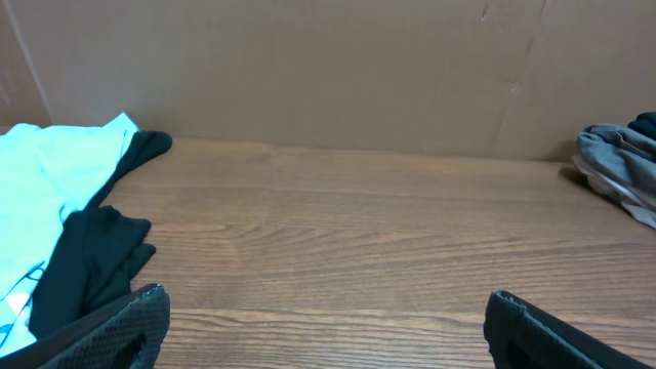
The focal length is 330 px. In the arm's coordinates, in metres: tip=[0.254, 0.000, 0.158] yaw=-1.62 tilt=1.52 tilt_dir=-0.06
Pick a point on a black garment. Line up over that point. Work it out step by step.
Black garment: at (92, 255)
Where the gripper would land: below the image
Offset right in the image ≈ -0.197 m
Offset up in the image ≈ 0.159 m
Image right, in the arm's axes = (cos(yaw), sin(yaw)) = (cos(-1.62), sin(-1.62)) = (-0.049, -0.999)
Image up, in the arm's axes = (-sin(yaw), cos(yaw)) = (0.999, -0.049)
Move = offset right * image right + offset up * image up = -0.197 * (-0.049, -0.999) + 0.159 * (0.999, -0.049) = (0.168, 0.189) m
Goal = tip + move = (0.254, 0.000) + (0.168, 0.189) = (0.422, 0.189) m
Length of the move = sqrt(0.168^2 + 0.189^2) = 0.253 m
Lined up to begin with (within 0.02 m)? 0.253 >= 0.02, so no
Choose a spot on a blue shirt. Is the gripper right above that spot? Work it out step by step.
Blue shirt: at (42, 175)
Where the gripper would land: below the image
Offset right in the image ≈ -0.323 m
Offset up in the image ≈ 0.274 m
Image right, in the arm's axes = (cos(yaw), sin(yaw)) = (cos(-1.62), sin(-1.62)) = (-0.049, -0.999)
Image up, in the arm's axes = (-sin(yaw), cos(yaw)) = (0.999, -0.049)
Move = offset right * image right + offset up * image up = -0.323 * (-0.049, -0.999) + 0.274 * (0.999, -0.049) = (0.290, 0.309) m
Goal = tip + move = (0.254, 0.000) + (0.290, 0.309) = (0.544, 0.309) m
Length of the move = sqrt(0.290^2 + 0.309^2) = 0.424 m
Lined up (within 0.02 m)? 0.424 >= 0.02, so no
